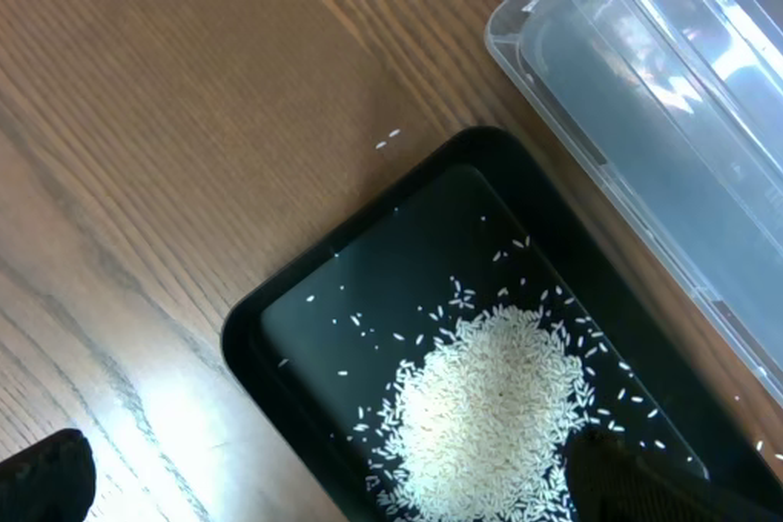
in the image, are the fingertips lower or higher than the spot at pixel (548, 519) Higher
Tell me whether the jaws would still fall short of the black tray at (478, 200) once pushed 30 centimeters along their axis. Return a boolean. False
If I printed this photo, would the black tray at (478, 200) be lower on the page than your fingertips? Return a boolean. False
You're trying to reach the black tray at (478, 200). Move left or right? Right
